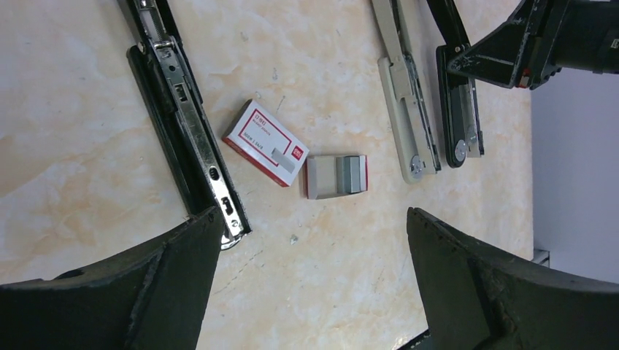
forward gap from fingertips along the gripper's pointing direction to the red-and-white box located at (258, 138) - 10.0 cm
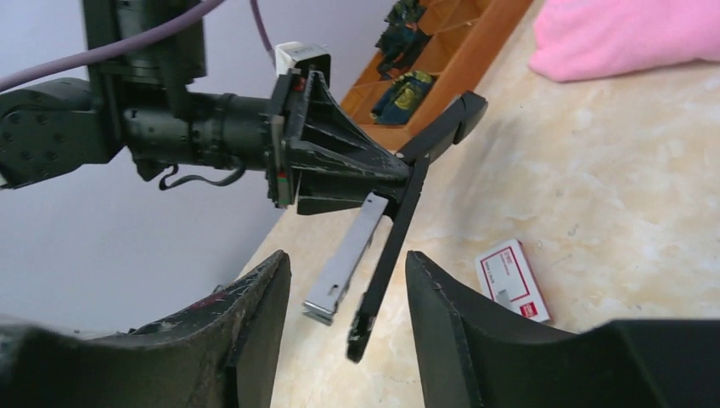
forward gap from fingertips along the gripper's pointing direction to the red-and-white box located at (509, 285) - 4.6 cm
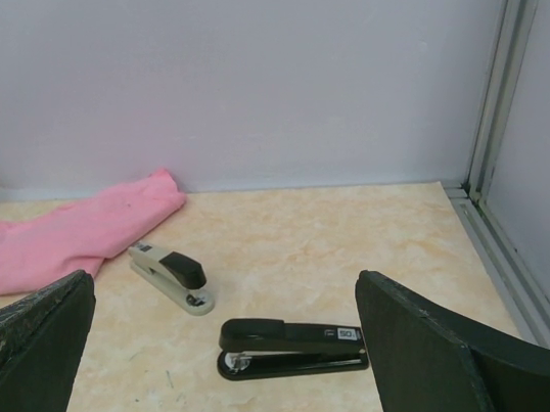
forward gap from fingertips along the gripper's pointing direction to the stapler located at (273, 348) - 10.5 cm
